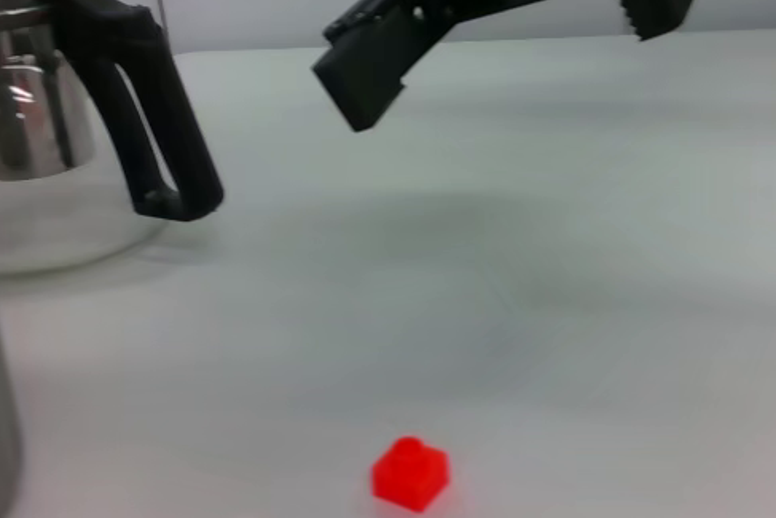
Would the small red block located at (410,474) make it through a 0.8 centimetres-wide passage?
Nope.
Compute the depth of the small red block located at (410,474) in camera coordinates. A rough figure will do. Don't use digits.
Twenty-six centimetres.
